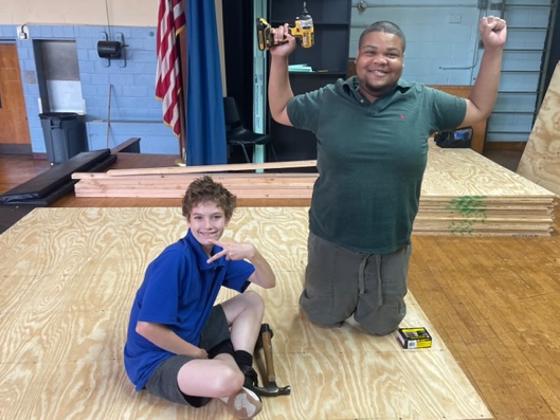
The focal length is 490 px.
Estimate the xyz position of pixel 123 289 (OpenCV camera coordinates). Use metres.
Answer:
(-0.87, 0.44, 2.76)

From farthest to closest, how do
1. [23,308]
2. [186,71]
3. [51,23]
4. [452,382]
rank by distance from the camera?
1. [51,23]
2. [186,71]
3. [23,308]
4. [452,382]

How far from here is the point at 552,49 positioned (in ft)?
23.8

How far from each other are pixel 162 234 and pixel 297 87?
3.66m

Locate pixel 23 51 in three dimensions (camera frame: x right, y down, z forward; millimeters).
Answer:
(-3739, -2316, 7333)

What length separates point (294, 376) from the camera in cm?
206

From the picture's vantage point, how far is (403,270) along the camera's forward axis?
228cm

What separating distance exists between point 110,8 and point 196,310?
6.45 m

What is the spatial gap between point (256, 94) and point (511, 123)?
4018 millimetres

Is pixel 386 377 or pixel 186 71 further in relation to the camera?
pixel 186 71

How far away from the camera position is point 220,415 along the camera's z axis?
1820 millimetres

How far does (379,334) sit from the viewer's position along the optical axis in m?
2.34

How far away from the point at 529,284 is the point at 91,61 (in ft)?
21.2

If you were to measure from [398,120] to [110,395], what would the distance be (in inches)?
62.9

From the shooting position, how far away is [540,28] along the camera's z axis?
726 centimetres

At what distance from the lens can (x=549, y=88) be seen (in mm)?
5527

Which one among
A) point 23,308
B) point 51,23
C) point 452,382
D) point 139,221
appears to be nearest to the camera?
point 452,382

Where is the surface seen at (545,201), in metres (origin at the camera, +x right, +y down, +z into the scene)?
(2.14, -0.07, 3.91)

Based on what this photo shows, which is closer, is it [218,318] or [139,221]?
[218,318]

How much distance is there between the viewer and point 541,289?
3106mm

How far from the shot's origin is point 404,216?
2.17 metres

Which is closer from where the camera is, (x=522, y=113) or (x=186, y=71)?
(x=186, y=71)

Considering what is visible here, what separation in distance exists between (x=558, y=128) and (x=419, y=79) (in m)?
2.70
